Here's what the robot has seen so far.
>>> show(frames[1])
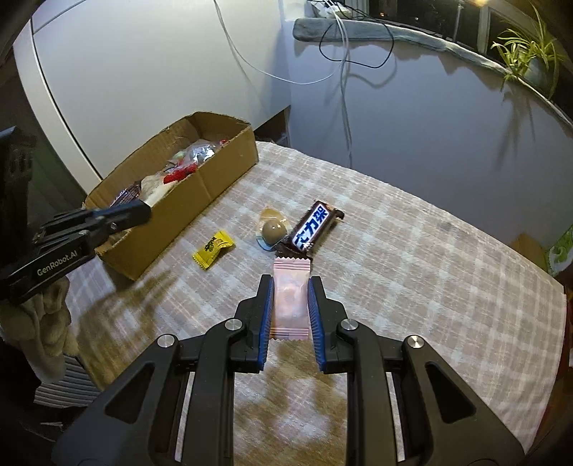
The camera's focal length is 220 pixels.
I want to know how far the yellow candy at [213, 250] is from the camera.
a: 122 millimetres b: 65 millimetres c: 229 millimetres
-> c: 229 millimetres
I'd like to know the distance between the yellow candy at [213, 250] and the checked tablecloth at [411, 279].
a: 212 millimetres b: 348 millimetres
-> a: 212 millimetres
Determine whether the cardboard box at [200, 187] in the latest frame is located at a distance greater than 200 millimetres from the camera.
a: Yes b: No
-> a: Yes
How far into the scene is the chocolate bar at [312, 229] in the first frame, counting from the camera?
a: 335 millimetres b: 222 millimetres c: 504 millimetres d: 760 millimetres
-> b: 222 millimetres
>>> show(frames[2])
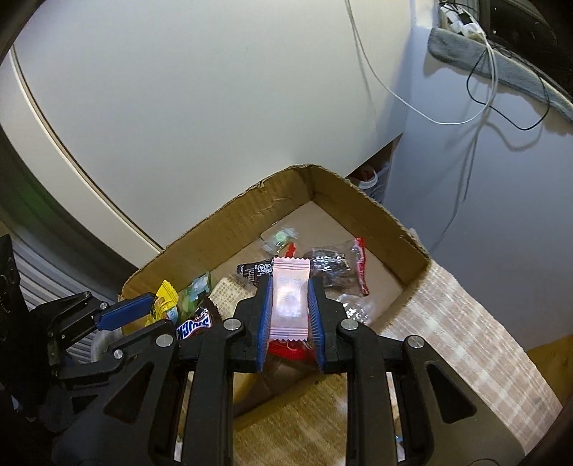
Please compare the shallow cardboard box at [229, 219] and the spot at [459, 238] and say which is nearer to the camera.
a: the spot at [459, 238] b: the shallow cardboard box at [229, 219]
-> b: the shallow cardboard box at [229, 219]
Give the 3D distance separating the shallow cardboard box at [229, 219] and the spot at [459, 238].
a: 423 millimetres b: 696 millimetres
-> b: 696 millimetres
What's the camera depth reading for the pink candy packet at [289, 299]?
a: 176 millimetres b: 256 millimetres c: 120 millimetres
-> c: 120 millimetres
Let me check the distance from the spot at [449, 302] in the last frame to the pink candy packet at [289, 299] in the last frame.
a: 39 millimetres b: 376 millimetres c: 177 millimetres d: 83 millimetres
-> c: 177 millimetres
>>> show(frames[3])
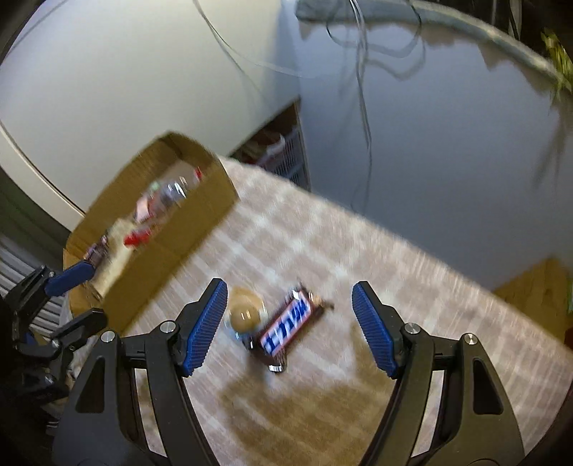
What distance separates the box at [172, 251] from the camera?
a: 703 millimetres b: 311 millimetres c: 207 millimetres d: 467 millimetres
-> c: 207 millimetres
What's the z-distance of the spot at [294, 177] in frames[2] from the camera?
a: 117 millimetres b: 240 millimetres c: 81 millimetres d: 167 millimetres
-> b: 240 millimetres
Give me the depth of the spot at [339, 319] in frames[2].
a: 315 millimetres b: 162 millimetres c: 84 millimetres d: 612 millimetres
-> c: 84 millimetres
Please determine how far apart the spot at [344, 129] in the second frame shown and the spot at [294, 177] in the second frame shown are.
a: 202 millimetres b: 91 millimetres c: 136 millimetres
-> a: 202 millimetres
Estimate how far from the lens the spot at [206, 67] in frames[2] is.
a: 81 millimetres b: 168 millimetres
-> b: 168 millimetres
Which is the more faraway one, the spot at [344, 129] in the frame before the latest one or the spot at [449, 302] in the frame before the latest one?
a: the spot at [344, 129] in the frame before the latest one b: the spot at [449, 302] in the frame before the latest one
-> a: the spot at [344, 129] in the frame before the latest one
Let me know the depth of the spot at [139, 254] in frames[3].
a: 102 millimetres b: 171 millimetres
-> b: 171 millimetres
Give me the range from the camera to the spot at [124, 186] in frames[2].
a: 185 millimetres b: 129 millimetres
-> a: 185 millimetres
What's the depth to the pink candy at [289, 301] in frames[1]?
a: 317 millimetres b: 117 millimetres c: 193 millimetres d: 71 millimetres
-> b: 117 millimetres
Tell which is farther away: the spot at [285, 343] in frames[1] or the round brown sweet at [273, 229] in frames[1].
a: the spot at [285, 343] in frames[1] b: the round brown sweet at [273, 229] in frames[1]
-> b: the round brown sweet at [273, 229] in frames[1]
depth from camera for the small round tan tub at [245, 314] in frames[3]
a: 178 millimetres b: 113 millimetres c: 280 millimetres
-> a: 178 millimetres
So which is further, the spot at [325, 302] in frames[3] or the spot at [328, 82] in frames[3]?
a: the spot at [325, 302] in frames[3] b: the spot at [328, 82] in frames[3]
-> b: the spot at [328, 82] in frames[3]
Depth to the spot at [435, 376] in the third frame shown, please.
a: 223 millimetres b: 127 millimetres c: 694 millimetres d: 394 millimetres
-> b: 127 millimetres
